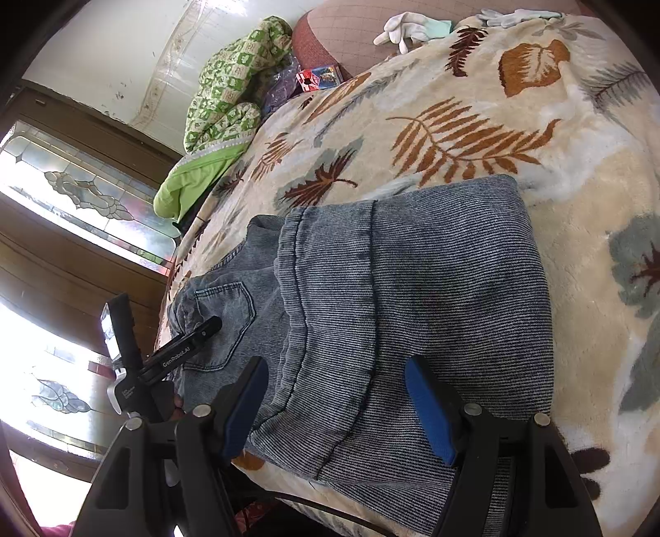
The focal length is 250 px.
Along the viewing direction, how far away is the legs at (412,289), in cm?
12.0 cm
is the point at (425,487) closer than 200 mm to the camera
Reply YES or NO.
YES
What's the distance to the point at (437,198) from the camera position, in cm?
12.2 cm
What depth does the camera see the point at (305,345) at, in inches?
6.1 in
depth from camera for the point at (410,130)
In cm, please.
21.1 cm
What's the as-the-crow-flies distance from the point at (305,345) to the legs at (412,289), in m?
0.075 m
